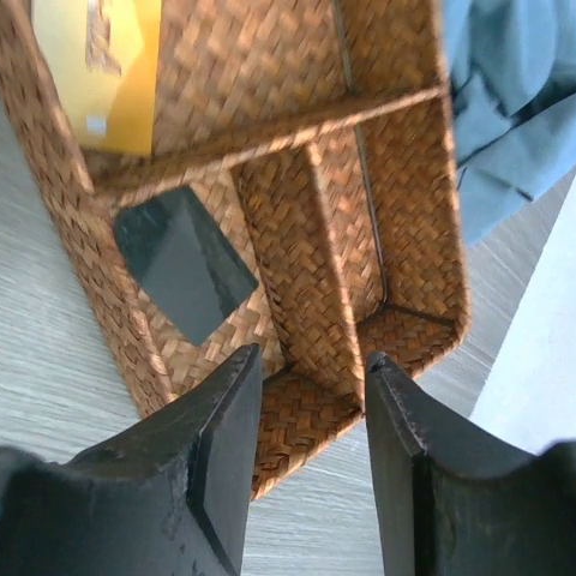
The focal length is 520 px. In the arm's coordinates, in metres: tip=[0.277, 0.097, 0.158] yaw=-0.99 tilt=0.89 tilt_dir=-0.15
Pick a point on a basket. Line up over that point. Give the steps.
Basket: pixel (304, 129)
Going straight down, the gripper lands at: (128, 274)
Error right in the picture ≈ 0.054 m
Error up in the picture ≈ 0.068 m
Picture right, in the arm's axes = (cos(yaw), sin(yaw)) = (cos(-0.99), sin(-0.99)) = (0.549, -0.836)
Picture up, in the arm's axes = (-sin(yaw), cos(yaw)) = (0.836, 0.549)
Move = error right × picture right + error up × picture up = 0.054 × (0.549, -0.836) + 0.068 × (0.836, 0.549) = (0.086, -0.008) m
Goal = tip + move = (0.277, 0.097) + (0.086, -0.008) = (0.363, 0.089) m
Length of the move = √(0.086² + (-0.008)²) = 0.086 m
Lined up before the move (within 0.02 m)? 0.086 ≥ 0.02, so no
